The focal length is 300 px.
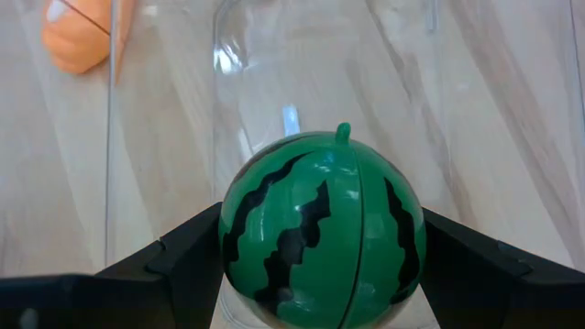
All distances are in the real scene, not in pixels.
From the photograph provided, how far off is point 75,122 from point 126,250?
3.99 inches

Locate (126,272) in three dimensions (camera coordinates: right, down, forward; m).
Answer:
(-0.034, 0.022, 0.060)

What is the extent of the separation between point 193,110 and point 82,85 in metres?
0.089

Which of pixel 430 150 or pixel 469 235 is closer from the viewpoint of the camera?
pixel 469 235

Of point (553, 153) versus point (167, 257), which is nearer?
point (167, 257)

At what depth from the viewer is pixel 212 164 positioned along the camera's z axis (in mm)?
201

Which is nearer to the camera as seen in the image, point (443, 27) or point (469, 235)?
point (469, 235)

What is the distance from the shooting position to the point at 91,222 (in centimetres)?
20.7

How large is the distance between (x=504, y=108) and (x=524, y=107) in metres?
0.011

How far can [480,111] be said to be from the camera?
7.20 inches

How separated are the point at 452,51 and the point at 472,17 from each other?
0.026 m

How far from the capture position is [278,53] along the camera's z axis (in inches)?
7.99

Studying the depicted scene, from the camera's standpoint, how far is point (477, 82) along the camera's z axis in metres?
0.185

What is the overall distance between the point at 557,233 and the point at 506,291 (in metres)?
0.156

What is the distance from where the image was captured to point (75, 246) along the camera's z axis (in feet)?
0.678

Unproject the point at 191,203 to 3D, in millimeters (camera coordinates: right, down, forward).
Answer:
(-68, 27, 200)

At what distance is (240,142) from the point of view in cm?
20.0

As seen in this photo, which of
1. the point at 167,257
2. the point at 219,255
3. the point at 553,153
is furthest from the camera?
the point at 553,153

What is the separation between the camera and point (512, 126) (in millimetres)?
180

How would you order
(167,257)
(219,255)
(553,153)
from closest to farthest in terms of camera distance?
(167,257) → (219,255) → (553,153)

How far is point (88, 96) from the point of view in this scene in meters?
0.217

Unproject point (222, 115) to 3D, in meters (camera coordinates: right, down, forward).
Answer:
(-0.048, -0.033, 0.203)

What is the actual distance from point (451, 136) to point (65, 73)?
276mm
